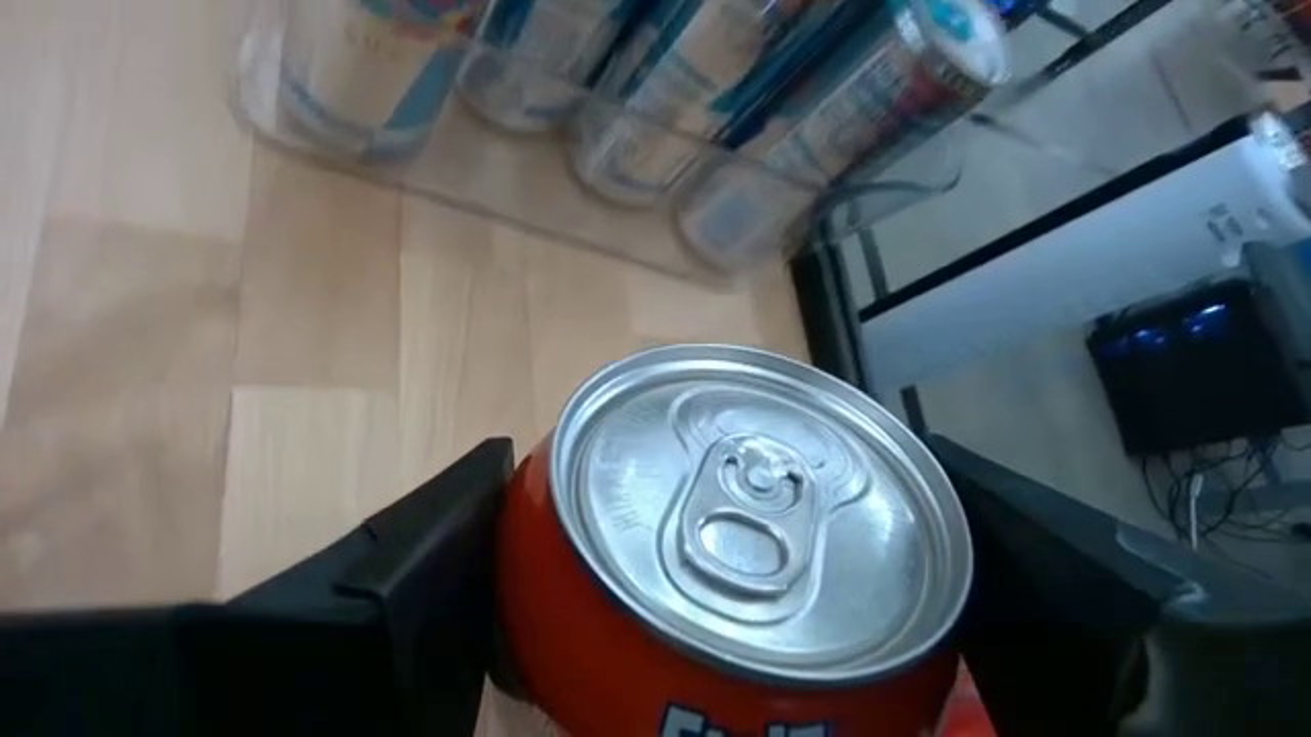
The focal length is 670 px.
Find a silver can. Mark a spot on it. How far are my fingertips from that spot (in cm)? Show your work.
Where the fingertips would meet: at (716, 477), depth ≈ 10.9 cm
Silver can: at (763, 518), depth ≈ 7.9 cm
Ahead = object depth − fingertip depth = 7.9 − 10.9 = -3.0 cm
Right of the fingertips ≈ 0.3 cm
Down from the fingertips ≈ 0.0 cm
Total distance = √(ahead² + right² + down²) = √((-3.0)² + 0.3² + 0.0²) = 3.0 cm
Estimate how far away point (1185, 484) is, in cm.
202.1
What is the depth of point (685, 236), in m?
0.292
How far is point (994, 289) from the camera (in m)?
1.044
